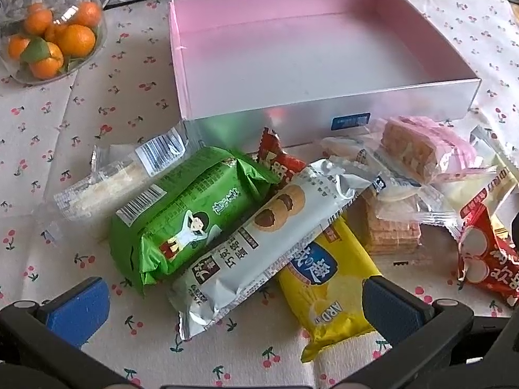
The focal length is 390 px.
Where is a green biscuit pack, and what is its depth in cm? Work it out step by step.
Pixel: (161, 228)
Edges: (116, 266), (249, 159)
Size in the image = sqrt((249 - 116)**2 + (266 - 159)**2) = 171 px
Actual size ~ 10.5 cm
Distance = focal length * actual size / size in the image = 390 * 10.5 / 171 = 23.9 cm
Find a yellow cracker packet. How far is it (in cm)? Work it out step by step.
Pixel: (322, 283)
Edges: (289, 306), (375, 265)
Size in the image = sqrt((375 - 289)**2 + (306 - 265)**2) = 95 px
Actual size ~ 5.3 cm
Distance = focal length * actual size / size in the image = 390 * 5.3 / 95 = 21.8 cm
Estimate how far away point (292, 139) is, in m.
0.294
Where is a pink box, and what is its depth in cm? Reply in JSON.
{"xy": [310, 62], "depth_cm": 36.4}
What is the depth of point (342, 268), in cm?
21.1
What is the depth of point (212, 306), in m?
0.208
